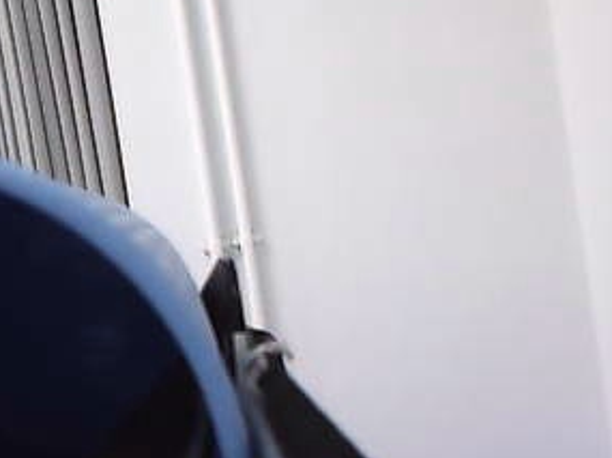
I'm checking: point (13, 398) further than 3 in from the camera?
yes
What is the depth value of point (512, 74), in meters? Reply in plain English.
In this image, the depth of point (512, 74) is roughly 1.413 m.
